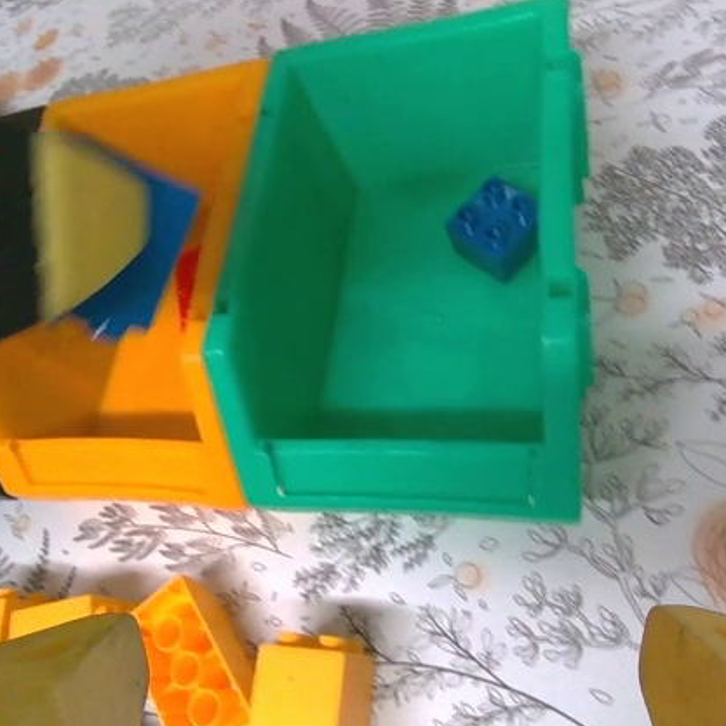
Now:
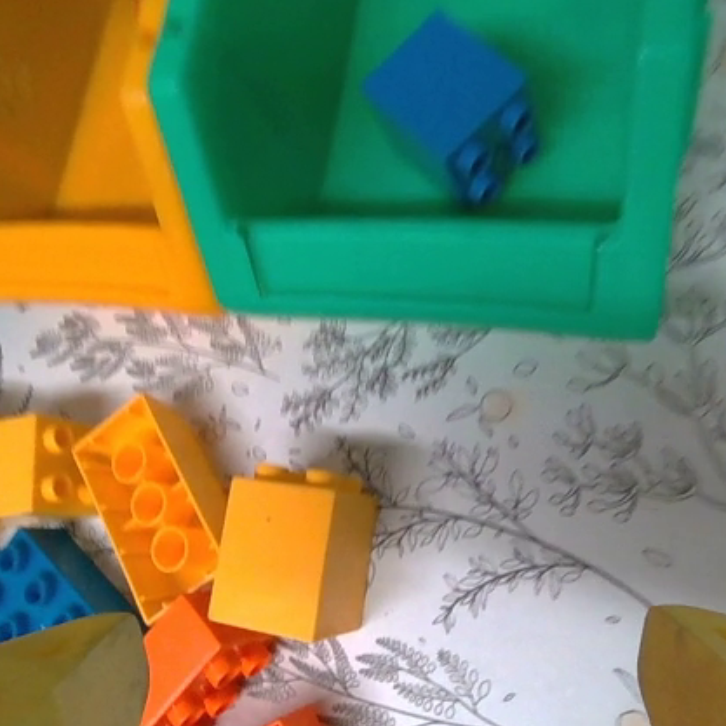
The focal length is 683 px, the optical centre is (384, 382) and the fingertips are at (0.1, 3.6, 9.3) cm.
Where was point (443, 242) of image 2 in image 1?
[418, 456]
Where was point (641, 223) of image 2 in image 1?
[558, 443]
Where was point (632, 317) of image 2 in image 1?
[561, 509]
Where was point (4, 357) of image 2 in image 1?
[50, 542]
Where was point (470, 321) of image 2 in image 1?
[442, 511]
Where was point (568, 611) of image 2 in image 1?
out of view
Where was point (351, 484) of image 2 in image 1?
[355, 645]
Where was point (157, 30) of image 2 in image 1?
[208, 312]
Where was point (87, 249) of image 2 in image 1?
[139, 459]
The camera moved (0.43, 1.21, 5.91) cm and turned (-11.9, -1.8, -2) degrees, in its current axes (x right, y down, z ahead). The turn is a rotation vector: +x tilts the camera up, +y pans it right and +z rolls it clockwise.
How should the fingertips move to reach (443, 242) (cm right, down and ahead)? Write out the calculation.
Same point in image 1: (418, 456)
Lens distortion: small
Corrected for the turn = (418, 456) rotated by (11.9, 1.8, 2) degrees = (439, 315)
Disparity in y = 315 - 242 = 73 px
Pixels from centre = 315 - 382 = -67 px
Depth = (focal length * move down - pixels from centre * move ahead) / disparity = (683 * 1.21 - (-67) * 5.91) / 73 = (826.43 - (-395.97)) / 73 = 1222.4 / 73 = 16.7 cm
Right of the camera = (x - centre x) * depth / focal length = (443 - 384) * 16.7 / 683 = 1.4 cm
Down from the camera = (y - centre y) * depth / focal length = (242 - 382) * 16.7 / 683 = -3.4 cm
From the fingertips = (right, down, depth) - fingertips = (1.4, -3.4, 16.7) - (0.1, 3.6, 9.3) = (1.3, -7.0, 7.4) cm
Between the fingers? no
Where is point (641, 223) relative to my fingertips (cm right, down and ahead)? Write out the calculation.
Same point in image 1: (558, 443)
Lens distortion: small
Corrected for the turn = (558, 443) rotated by (11.9, 1.8, 2) degrees = (582, 307)
Disparity in y = 307 - 223 = 84 px
Pixels from centre = 307 - 382 = -75 px
Depth = (focal length * move down - pixels from centre * move ahead) / disparity = (683 * 1.21 - (-75) * 5.91) / 84 = (826.43 - (-443.25)) / 84 = 1269.68 / 84 = 15.1 cm
Right of the camera = (x - centre x) * depth / focal length = (641 - 384) * 15.1 / 683 = 5.7 cm
Down from the camera = (y - centre y) * depth / focal length = (223 - 382) * 15.1 / 683 = -3.5 cm
From the fingertips = (right, down, depth) - fingertips = (5.7, -3.5, 15.1) - (0.1, 3.6, 9.3) = (5.6, -7.1, 5.8) cm
Between the fingers? no
